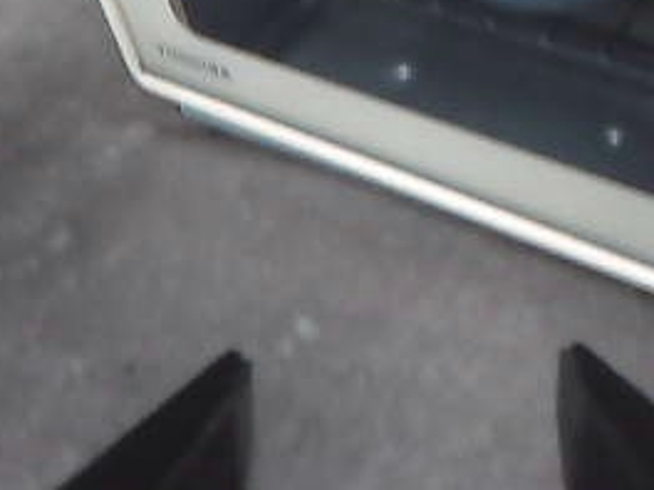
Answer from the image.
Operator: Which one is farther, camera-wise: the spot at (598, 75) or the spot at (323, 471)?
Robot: The spot at (323, 471)
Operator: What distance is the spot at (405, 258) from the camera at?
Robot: 17.8 inches
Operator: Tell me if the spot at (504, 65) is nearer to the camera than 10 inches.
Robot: No
